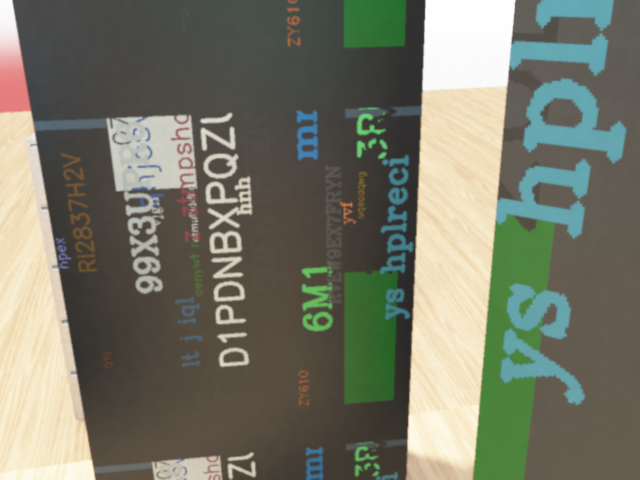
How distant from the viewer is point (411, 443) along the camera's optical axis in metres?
0.263

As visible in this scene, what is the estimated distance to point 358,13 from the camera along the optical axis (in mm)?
167

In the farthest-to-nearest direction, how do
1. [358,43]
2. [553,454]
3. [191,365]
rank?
[191,365] → [358,43] → [553,454]

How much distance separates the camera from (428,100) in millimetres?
4384

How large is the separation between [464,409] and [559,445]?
0.564ft

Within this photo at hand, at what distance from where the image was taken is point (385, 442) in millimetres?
217

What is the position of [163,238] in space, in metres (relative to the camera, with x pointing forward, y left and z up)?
(0.183, 0.041, 0.000)

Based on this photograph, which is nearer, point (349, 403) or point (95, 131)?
point (95, 131)

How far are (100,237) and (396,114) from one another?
8.3 centimetres

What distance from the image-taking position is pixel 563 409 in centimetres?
11.2

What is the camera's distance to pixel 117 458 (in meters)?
0.207

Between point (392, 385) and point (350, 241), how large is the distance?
0.049m

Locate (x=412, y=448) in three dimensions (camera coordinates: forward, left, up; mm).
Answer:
(261, -35, -78)

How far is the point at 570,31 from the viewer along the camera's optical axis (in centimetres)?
9.3

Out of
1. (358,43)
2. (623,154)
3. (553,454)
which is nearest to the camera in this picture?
(623,154)

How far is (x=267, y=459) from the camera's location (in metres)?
0.214

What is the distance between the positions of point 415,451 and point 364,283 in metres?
0.095

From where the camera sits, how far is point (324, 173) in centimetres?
18.1

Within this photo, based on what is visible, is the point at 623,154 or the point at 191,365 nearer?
the point at 623,154

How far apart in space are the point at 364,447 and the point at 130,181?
108 millimetres

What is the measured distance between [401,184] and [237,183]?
43mm

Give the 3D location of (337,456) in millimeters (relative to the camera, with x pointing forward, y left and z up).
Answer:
(217, -5, -67)
